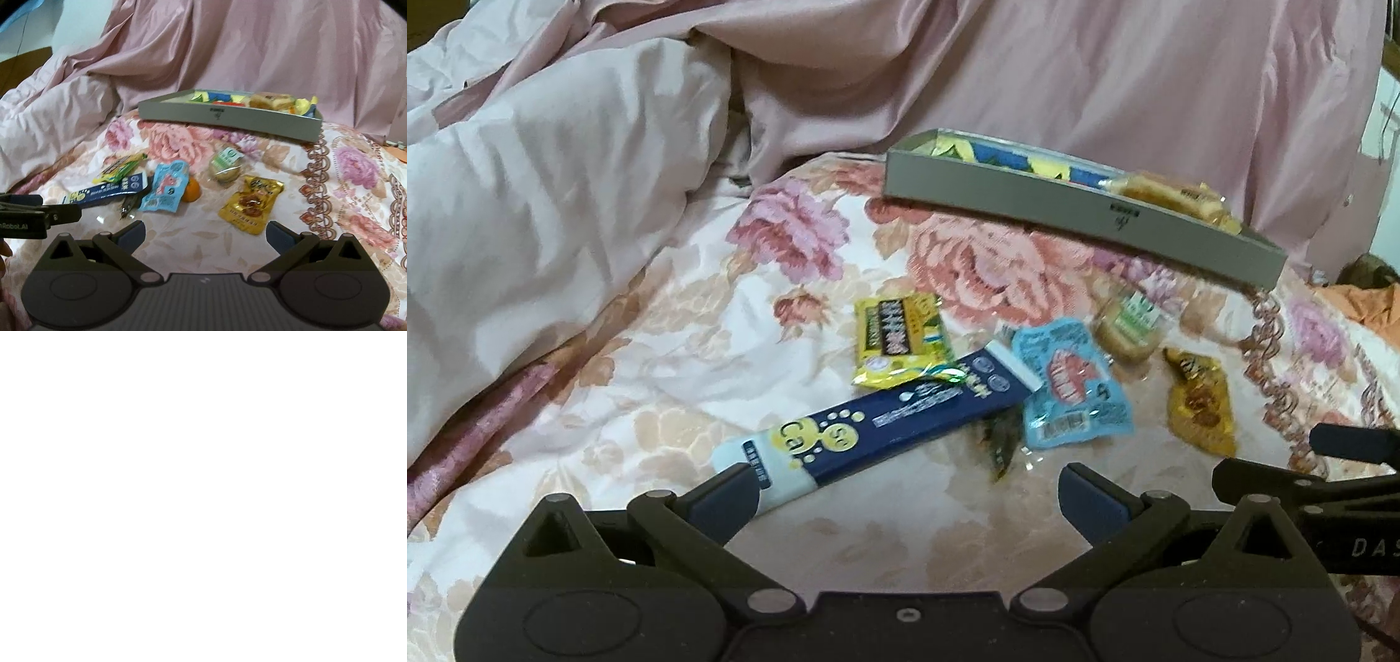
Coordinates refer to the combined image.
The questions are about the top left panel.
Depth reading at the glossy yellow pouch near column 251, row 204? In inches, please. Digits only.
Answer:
9.8
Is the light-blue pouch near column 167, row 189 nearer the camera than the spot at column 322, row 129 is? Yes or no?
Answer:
Yes.
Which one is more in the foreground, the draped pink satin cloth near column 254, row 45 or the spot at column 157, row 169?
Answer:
spot at column 157, row 169
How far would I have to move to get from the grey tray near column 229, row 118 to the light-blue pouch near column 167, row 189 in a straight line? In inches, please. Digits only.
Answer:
5.7
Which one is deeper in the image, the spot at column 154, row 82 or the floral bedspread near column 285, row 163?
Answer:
spot at column 154, row 82
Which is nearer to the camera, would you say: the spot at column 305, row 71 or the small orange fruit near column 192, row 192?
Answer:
small orange fruit near column 192, row 192
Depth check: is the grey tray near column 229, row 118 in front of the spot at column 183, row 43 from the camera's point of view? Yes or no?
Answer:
Yes.
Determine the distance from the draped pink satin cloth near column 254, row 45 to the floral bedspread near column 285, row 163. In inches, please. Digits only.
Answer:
16.6
